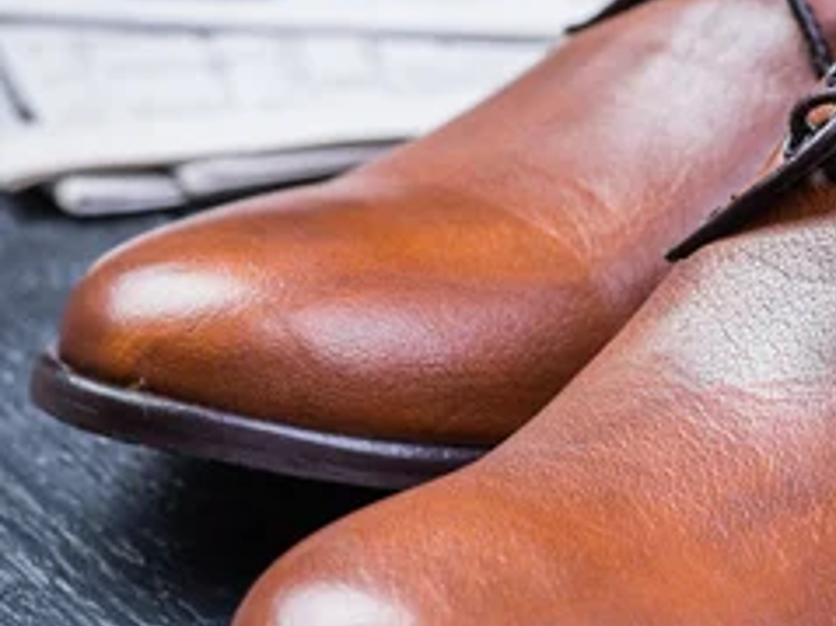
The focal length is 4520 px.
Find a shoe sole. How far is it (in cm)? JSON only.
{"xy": [236, 435], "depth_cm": 85.2}
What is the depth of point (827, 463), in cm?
78.3
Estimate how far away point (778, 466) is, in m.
0.782
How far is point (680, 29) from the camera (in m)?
0.914
